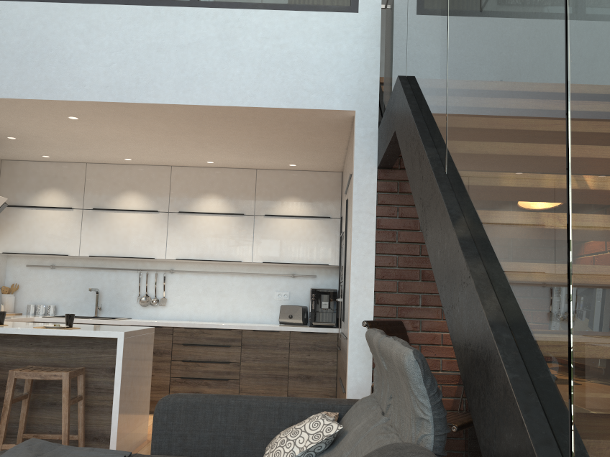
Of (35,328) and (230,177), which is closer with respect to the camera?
(35,328)

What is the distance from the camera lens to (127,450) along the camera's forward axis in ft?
14.4

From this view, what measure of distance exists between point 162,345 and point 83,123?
2194 millimetres

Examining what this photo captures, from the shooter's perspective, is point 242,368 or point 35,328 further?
point 242,368

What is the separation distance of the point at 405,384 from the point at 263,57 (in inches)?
124

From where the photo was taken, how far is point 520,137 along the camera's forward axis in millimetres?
1366

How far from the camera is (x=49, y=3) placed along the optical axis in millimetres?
4469

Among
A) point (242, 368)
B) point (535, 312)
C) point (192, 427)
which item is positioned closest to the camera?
point (535, 312)

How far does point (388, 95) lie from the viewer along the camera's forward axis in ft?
13.6

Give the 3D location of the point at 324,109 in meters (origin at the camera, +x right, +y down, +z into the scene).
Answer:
(0.14, -0.81, 4.35)

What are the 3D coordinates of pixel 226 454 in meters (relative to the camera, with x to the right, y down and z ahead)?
(-0.35, 1.00, 2.84)

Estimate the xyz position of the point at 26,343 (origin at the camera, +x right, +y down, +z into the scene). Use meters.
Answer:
(-1.92, 0.79, 4.43)

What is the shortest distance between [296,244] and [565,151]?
526cm

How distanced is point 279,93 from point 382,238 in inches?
47.9

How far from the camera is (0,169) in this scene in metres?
6.47

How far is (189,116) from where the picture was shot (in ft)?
15.3

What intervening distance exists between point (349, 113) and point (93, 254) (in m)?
3.27

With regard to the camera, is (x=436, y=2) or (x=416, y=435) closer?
(x=416, y=435)

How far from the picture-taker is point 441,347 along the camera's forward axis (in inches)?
164

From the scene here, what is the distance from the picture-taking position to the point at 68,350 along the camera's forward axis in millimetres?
4414

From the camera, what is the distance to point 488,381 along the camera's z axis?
1388mm

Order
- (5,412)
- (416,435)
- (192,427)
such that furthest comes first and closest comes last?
(5,412)
(192,427)
(416,435)

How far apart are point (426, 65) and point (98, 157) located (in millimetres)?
4324
